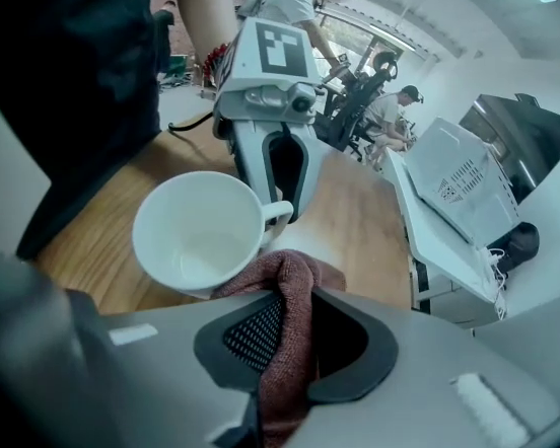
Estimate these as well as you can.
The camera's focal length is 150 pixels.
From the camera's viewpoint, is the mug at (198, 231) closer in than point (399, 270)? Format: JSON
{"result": true}
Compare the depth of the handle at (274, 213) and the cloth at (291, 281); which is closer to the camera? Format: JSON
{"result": "cloth"}
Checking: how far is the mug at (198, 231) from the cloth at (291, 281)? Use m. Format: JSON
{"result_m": 0.091}
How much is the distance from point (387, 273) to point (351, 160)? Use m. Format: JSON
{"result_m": 0.342}
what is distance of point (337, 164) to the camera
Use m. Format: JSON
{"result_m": 0.374}
